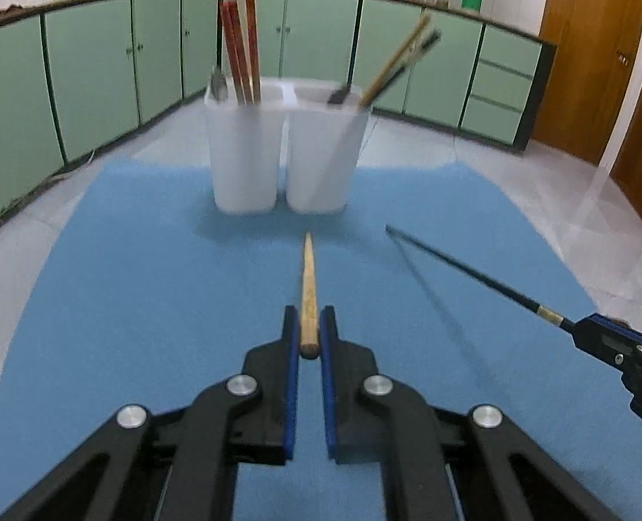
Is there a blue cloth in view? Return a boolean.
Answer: True
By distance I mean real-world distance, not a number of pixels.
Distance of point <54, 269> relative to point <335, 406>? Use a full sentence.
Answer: The distance separating point <335, 406> and point <54, 269> is roughly 30.9 cm.
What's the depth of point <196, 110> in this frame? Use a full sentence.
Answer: Seen from the camera, point <196, 110> lies at a depth of 181.8 cm.
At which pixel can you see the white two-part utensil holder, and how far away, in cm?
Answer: <318, 156>, 31.0 cm
